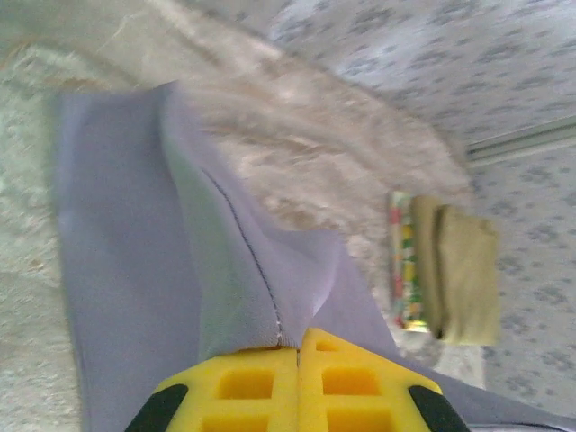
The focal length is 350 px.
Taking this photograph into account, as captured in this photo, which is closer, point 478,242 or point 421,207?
point 421,207

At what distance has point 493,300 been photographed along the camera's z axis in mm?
573

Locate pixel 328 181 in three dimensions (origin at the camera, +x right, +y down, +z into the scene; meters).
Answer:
(0.046, -0.045, 0.455)

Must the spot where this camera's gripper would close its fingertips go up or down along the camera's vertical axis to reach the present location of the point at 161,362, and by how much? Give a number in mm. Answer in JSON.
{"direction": "down", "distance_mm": 82}

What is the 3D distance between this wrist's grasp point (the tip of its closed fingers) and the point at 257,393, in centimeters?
2.4

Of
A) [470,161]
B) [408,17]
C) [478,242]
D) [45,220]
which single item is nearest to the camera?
[45,220]

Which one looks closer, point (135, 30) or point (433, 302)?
point (135, 30)

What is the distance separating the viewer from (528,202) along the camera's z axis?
69.2cm

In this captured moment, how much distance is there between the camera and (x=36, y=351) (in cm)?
24.8

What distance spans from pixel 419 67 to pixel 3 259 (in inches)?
19.64

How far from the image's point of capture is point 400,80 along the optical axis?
0.507 m

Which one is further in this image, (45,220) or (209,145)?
(209,145)

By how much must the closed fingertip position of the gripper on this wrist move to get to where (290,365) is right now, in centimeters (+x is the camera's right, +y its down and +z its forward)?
(-0.2, -0.5, -2.3)

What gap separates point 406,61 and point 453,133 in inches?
11.25

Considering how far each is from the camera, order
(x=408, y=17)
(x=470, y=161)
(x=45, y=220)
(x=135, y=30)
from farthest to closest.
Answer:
(x=470, y=161), (x=408, y=17), (x=135, y=30), (x=45, y=220)

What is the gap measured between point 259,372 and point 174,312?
24.4 centimetres

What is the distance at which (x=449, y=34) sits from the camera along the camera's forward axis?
0.409 meters

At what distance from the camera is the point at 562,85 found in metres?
0.520

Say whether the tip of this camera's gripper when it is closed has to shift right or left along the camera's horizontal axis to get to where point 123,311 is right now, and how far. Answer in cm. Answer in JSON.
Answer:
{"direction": "left", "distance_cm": 13.4}

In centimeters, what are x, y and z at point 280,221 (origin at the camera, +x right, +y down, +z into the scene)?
(-1.4, 0.6, 39.9)

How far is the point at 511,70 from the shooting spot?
1.583 ft

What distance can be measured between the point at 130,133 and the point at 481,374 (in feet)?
2.295

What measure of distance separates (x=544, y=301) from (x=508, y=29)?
1.641 feet

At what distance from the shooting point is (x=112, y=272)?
0.908 ft

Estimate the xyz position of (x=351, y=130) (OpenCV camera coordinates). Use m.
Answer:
(0.083, -0.120, 0.496)

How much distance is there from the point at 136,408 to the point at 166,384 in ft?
0.850

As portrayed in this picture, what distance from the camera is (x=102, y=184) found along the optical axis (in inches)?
11.18
